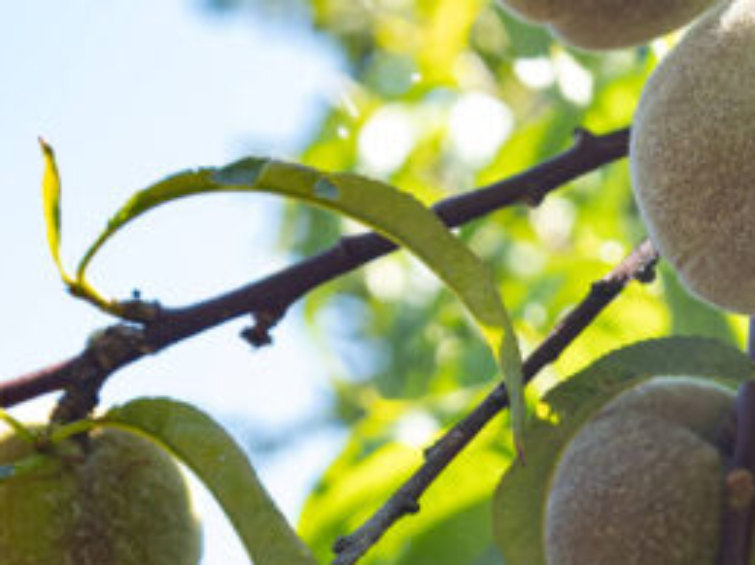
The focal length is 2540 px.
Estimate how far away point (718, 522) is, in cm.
46.7
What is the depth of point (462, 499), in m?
0.587
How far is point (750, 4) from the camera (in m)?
0.434
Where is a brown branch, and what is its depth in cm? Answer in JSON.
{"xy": [730, 557], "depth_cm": 45.5}
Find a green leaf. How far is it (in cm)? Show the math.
Position in the image: (362, 211)
Edges: (170, 176), (514, 333)
Apparent size = sqrt((514 - 170)**2 + (333 - 176)**2) = 378 px
Actual size ~ 6.2 cm
Depth = focal length * actual size / apparent size = 2540 * 6.2 / 378 = 41.7 cm
